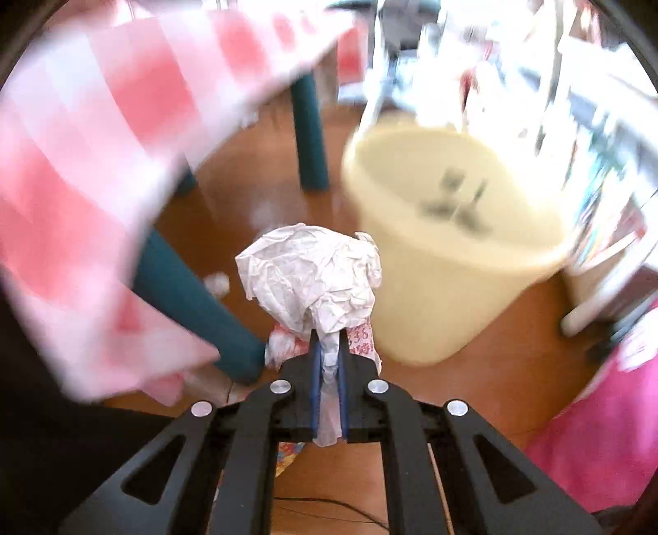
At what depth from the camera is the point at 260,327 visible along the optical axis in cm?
38.0

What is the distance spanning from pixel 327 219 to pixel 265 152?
1.391ft

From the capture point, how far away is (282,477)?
0.777ft

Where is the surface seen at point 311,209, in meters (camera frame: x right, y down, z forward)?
(-0.037, -0.144, 0.533)

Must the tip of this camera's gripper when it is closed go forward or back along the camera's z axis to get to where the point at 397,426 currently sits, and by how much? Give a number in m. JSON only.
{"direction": "back", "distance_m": 0.075}

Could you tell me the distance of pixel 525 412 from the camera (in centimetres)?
23.6

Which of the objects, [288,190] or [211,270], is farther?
[288,190]

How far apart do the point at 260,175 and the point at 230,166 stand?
0.153m

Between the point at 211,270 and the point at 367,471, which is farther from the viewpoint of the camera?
the point at 211,270

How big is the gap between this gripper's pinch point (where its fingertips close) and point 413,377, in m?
0.231

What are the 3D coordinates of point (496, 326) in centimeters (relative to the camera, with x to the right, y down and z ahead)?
(25.8, 7.6, 32.4)

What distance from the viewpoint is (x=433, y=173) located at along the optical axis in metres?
0.276

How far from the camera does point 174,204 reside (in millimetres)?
632

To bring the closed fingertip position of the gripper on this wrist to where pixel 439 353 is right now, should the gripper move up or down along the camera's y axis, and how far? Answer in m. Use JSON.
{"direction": "down", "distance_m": 0.055}

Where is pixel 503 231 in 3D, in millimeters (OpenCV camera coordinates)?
(228, -58, 270)

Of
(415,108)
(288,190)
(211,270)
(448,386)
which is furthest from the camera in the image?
(415,108)

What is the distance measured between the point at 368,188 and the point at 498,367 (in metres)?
0.315

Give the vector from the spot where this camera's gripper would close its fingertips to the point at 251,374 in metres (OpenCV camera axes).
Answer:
(-0.103, 0.093, 0.176)

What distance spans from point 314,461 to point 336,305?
0.260 meters

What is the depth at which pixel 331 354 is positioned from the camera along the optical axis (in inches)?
3.83

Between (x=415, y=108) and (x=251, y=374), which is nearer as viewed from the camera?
(x=251, y=374)

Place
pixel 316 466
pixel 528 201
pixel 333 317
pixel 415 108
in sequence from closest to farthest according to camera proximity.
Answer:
pixel 333 317 → pixel 528 201 → pixel 316 466 → pixel 415 108

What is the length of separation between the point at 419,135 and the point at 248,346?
0.315 m

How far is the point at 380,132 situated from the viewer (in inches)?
8.25

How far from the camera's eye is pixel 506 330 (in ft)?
1.040

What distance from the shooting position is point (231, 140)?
86.2 cm

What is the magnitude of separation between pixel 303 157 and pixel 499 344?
52.2cm
